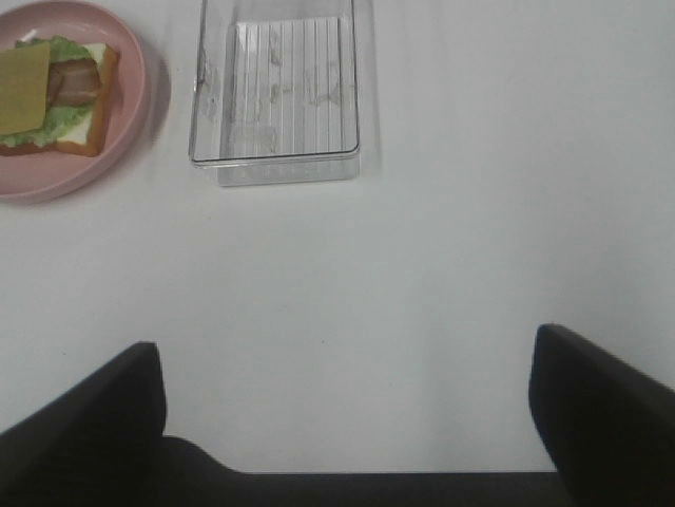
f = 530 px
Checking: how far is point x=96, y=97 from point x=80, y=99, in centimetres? 1.3 centimeters.
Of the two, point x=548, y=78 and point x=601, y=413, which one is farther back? Point x=548, y=78.
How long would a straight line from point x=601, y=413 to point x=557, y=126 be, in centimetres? 39.0 centimeters.
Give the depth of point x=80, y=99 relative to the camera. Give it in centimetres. 45.0 centimeters.
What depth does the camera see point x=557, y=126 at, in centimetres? 43.7 centimeters.
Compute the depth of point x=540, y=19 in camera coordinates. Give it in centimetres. 47.6 centimeters.
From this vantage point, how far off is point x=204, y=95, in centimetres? 43.2 centimeters.
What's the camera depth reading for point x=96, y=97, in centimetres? 45.6 centimeters.
